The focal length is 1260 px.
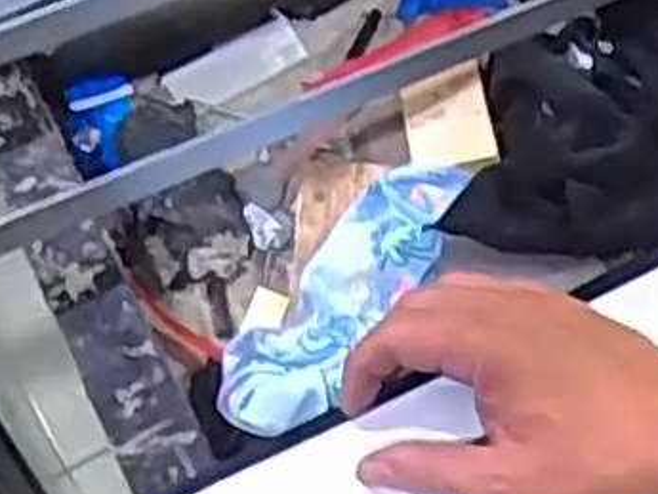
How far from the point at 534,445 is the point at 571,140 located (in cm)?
28.6

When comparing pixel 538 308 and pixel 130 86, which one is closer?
pixel 538 308

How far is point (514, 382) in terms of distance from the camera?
491 millimetres

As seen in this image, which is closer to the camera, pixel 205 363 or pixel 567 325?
pixel 567 325

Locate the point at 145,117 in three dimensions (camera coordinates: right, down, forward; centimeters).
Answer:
(-10.8, -7.7, 75.4)

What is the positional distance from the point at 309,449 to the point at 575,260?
0.24 m

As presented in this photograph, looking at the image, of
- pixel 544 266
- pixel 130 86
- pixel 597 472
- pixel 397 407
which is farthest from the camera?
pixel 130 86

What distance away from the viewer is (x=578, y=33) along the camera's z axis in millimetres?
770

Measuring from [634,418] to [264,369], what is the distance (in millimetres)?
243

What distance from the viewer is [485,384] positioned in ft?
1.63

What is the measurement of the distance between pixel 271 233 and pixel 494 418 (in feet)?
0.94

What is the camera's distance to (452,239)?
2.351 feet

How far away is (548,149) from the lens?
73.2cm

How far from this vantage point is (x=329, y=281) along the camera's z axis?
0.72 metres

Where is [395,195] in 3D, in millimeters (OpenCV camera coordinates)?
(39, -30, 746)

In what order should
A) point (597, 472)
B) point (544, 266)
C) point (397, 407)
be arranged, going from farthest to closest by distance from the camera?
1. point (544, 266)
2. point (397, 407)
3. point (597, 472)

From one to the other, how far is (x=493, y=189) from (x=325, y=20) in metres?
0.20

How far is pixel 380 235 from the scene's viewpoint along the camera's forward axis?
0.73 m

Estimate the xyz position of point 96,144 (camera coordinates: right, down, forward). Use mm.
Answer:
(-145, -64, 793)

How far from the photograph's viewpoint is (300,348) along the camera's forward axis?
66.8cm

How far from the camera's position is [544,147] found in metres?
0.74

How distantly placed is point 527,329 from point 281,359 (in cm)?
19.8
